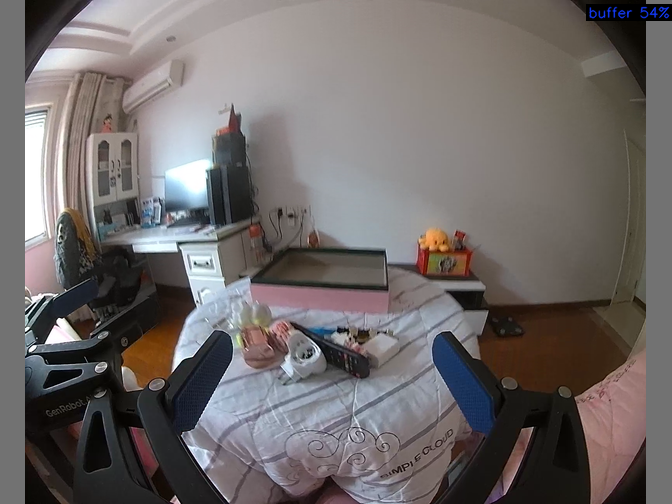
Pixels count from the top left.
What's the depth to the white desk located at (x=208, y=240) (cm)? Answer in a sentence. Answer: Relative to the camera, the white desk located at (x=208, y=240) sits at a depth of 117.3 cm.
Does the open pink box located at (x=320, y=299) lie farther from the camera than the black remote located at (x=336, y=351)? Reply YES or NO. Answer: YES
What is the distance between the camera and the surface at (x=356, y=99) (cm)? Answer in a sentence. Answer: The distance from the camera to the surface at (x=356, y=99) is 127.9 cm.
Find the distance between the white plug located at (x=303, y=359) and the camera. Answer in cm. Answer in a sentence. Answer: The camera's distance to the white plug located at (x=303, y=359) comes out to 30.1 cm.
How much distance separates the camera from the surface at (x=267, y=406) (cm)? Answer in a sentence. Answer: The estimated depth of the surface at (x=267, y=406) from the camera is 24.4 cm.
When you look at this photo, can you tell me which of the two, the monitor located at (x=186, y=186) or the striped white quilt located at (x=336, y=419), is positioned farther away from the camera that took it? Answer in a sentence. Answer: Comparing the striped white quilt located at (x=336, y=419) and the monitor located at (x=186, y=186), the more distant object is the monitor.
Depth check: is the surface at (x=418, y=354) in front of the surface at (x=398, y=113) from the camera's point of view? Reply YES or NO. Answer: YES
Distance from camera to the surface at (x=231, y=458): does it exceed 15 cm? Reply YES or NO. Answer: YES
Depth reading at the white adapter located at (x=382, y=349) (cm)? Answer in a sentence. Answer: The camera sees the white adapter located at (x=382, y=349) at a depth of 31.5 cm.
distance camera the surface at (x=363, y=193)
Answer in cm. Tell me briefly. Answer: The surface at (x=363, y=193) sits 148.4 cm from the camera.
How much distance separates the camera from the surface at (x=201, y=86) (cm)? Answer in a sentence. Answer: Looking through the camera, the surface at (x=201, y=86) is about 136.2 cm away.
